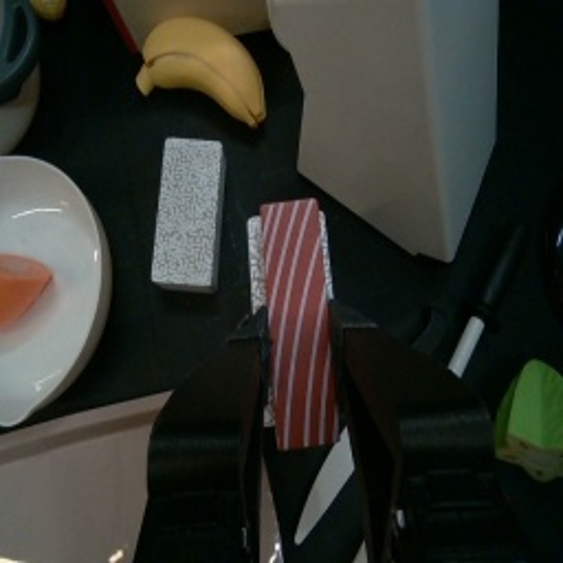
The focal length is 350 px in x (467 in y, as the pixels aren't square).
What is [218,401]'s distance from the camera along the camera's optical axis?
0.274 feet

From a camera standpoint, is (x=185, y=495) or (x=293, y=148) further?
(x=293, y=148)

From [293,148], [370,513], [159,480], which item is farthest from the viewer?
[293,148]

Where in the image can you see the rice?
(190,214)

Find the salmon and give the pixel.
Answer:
[289,256]

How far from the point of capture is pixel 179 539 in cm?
6.7

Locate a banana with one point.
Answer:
(203, 67)

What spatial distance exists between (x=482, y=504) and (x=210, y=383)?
0.064 meters

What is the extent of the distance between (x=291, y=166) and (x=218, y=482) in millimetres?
195

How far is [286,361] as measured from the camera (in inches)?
5.16

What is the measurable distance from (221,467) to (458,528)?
0.155 ft

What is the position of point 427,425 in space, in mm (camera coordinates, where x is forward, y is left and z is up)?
(72, -31, -23)

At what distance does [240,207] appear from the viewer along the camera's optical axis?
0.774 feet

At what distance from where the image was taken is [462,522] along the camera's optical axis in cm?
6.6

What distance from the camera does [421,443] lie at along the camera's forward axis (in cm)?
7.1

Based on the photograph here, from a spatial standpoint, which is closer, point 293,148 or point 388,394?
point 388,394

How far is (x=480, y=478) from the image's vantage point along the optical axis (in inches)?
2.81

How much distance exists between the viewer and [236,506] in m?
0.073

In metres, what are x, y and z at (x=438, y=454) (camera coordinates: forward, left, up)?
(0.071, -0.033, -0.027)

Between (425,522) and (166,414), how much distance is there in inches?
2.27
